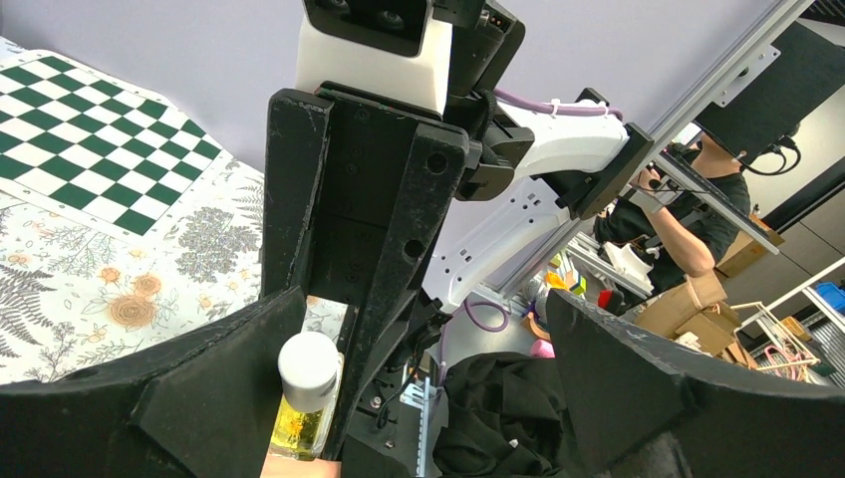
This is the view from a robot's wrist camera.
From the end effector fingertips to the white cap it is 0.046 m.
